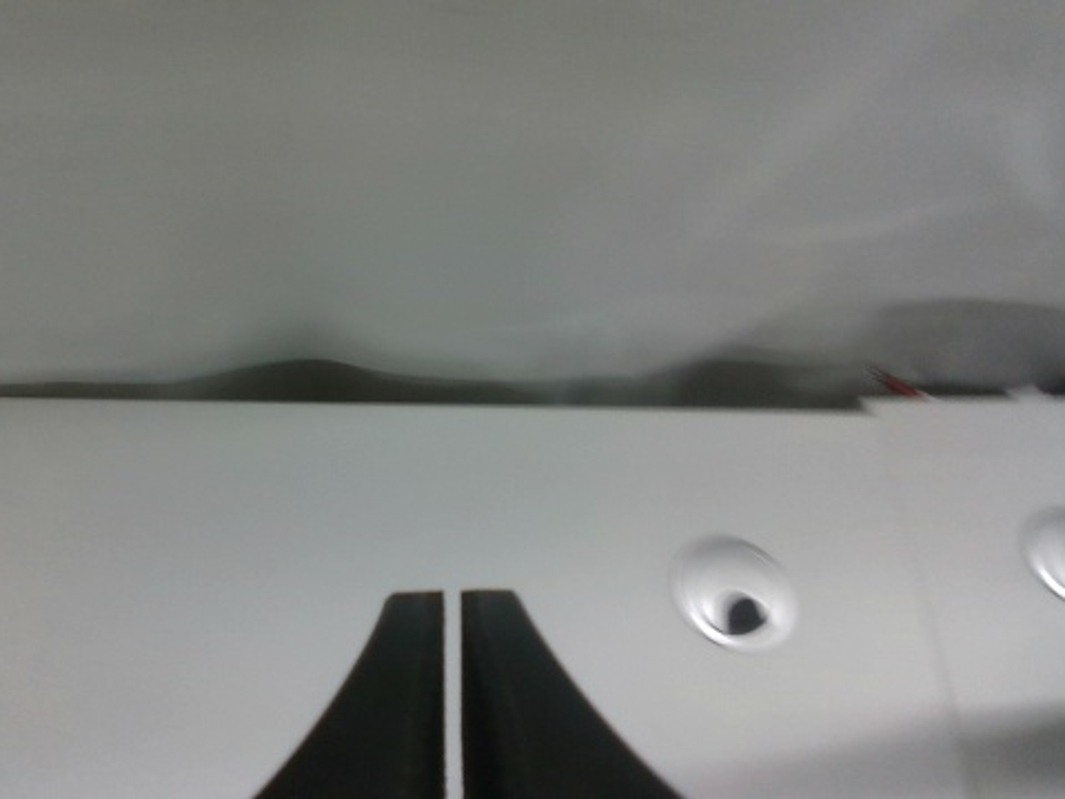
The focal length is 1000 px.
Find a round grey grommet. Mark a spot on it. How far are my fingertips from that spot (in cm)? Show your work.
Where the fingertips would meet: at (464, 675), depth ≈ 11.9 cm
Round grey grommet: at (735, 598), depth ≈ 50.0 cm
Ahead = object depth − fingertip depth = 50.0 − 11.9 = 38.1 cm
Right of the fingertips ≈ 15.8 cm
Down from the fingertips ≈ 6.4 cm
Straight-line distance = √(ahead² + right² + down²) = √(38.1² + 15.8² + 6.4²) = 41.7 cm
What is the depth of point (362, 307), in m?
0.467
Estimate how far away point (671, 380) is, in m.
0.585
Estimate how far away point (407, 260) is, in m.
0.434
